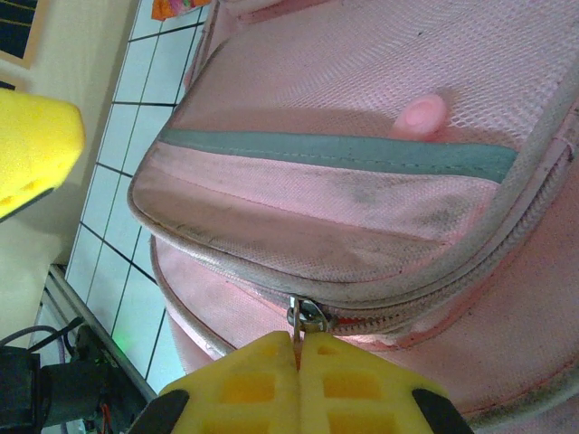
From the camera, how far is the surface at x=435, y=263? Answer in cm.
8.3 cm, roughly.

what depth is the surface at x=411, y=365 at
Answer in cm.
10.2 cm, roughly.

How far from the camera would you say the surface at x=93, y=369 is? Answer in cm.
Roughly 41.1 cm.

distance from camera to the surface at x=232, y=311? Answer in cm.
That's 14.2 cm.

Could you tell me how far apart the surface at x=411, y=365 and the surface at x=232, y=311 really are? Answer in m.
Around 0.070 m.

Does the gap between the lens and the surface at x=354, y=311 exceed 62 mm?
yes

